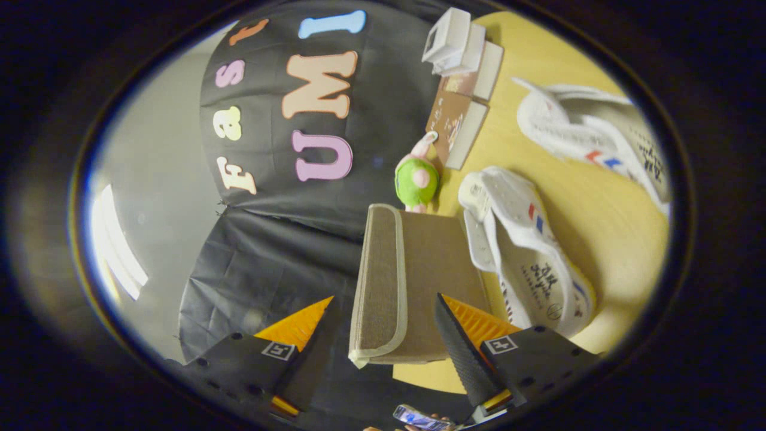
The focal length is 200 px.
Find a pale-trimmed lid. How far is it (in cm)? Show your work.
Pixel: (380, 281)
Edge pixels: (357, 284), (406, 289)
Apparent size = sqrt((406 - 357)^2 + (289 - 284)^2) = 49 px
Real size ≈ 5.3 cm
Distance = focal length * real size / apparent size = 200 * 5.3 / 49 = 21.6 cm
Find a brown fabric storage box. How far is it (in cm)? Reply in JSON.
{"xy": [437, 263], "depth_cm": 24.7}
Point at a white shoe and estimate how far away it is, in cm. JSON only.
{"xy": [526, 251], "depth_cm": 14.5}
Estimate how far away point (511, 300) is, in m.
0.118
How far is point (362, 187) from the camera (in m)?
1.053
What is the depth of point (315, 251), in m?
1.133
